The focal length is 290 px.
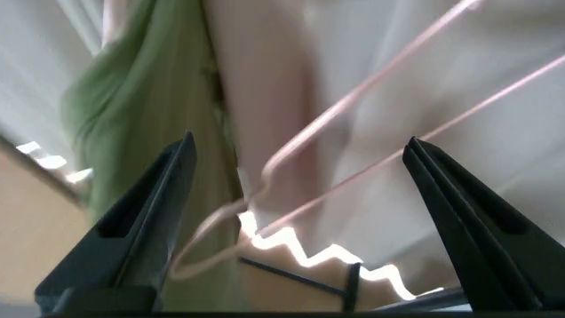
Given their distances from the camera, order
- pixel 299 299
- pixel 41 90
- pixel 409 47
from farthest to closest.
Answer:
pixel 299 299, pixel 41 90, pixel 409 47

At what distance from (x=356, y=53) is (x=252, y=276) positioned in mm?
879

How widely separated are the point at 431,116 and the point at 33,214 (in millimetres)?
1402

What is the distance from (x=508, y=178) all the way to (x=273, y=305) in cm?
79.9

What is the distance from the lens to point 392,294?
3.404ft

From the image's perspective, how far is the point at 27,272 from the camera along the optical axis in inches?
40.40

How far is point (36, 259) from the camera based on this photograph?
1045mm

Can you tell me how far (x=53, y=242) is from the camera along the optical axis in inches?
42.26

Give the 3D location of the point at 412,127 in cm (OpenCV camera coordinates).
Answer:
(21.1, -5.1, 47.0)

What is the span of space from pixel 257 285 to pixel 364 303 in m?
0.38

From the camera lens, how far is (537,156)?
0.44 metres

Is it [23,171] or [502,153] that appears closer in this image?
[502,153]

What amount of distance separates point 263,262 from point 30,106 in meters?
0.83

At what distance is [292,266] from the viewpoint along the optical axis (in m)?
1.05

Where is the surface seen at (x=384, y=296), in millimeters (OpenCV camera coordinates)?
(364, 492, 1033)

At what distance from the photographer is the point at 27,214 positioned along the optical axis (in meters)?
1.11

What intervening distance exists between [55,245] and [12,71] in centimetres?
75.2

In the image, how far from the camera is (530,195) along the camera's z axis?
0.52 meters

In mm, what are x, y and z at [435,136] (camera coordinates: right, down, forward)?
(249, -37, 471)

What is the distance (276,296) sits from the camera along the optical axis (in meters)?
1.00

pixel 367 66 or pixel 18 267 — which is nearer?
pixel 367 66

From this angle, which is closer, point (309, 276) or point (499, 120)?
point (499, 120)

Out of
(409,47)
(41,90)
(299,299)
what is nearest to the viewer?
(409,47)
